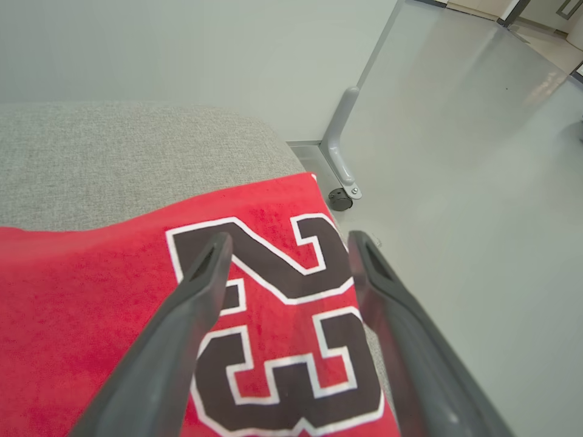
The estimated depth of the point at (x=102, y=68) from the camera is 47.5 centimeters.
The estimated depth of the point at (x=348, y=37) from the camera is 61.6 centimeters.
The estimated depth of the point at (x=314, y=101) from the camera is 71.8 centimeters.
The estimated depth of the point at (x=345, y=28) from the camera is 59.8 centimeters.
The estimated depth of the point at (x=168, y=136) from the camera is 27.4 centimeters.
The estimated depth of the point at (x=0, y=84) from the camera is 42.9 centimeters.
